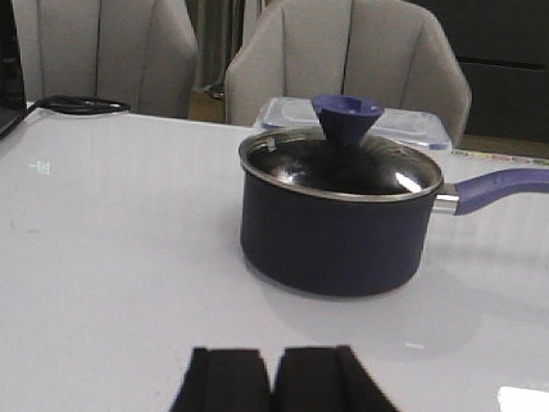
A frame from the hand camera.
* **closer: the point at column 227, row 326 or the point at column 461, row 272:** the point at column 227, row 326
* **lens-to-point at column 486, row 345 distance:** 0.468 m
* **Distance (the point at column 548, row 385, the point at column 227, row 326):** 0.222 m
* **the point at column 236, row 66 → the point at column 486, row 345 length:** 0.898 m
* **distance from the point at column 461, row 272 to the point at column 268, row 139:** 0.209 m
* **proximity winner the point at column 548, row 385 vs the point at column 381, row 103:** the point at column 548, row 385
